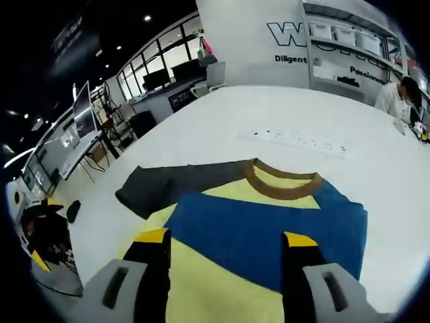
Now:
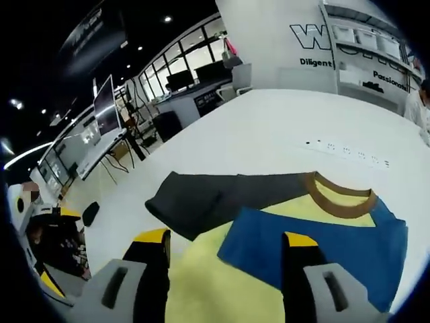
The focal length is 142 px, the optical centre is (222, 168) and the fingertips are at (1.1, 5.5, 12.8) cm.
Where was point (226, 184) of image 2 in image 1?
[176, 173]
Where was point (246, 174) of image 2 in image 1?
[194, 164]
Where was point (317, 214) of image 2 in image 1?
[253, 196]
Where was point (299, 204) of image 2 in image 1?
[236, 187]
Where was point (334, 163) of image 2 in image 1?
[283, 152]
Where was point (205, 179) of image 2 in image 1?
[162, 170]
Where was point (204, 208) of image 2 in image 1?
[158, 194]
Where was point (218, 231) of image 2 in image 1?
[165, 211]
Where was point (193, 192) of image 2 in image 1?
[152, 181]
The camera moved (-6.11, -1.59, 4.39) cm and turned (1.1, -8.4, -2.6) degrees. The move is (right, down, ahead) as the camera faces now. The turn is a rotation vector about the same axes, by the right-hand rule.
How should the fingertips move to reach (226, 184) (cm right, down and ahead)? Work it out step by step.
Same point in image 1: (176, 173)
Lens distortion: too large to triangulate
Depth ≈ 26.2 cm
Right of the camera = (x - centre x) · depth / focal length = (226 - 222) · 26.2 / 142 = 0.7 cm
Down from the camera = (y - centre y) · depth / focal length = (184 - 168) · 26.2 / 142 = 3.0 cm
From the fingertips = (right, down, depth) - fingertips = (0.7, 3.0, 26.2) - (1.1, 5.5, 12.8) = (-0.4, -2.5, 13.4) cm
Between the fingers? no
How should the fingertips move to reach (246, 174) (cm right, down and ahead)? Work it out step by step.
Same point in image 1: (194, 164)
Lens distortion: small
Corrected for the turn = (194, 164) rotated by (-1.1, 8.4, 2.6) degrees = (215, 166)
Shift in x = 215 - 246 = -31 px
Pixels from centre = 215 - 222 = -7 px
Depth = (focal length · move right - pixels from centre · move ahead) / shift = (142 · (-6.11) - (-7) · 4.39) / (-31) = (-867.62 - (-30.73)) / (-31) = -836.89 / (-31) = 27.0 cm
Right of the camera = (x - centre x) · depth / focal length = (246 - 222) · 27.0 / 142 = 4.6 cm
Down from the camera = (y - centre y) · depth / focal length = (174 - 168) · 27.0 / 142 = 1.1 cm
From the fingertips = (right, down, depth) - fingertips = (4.6, 1.1, 27.0) - (1.1, 5.5, 12.8) = (3.5, -4.4, 14.2) cm
Between the fingers? no
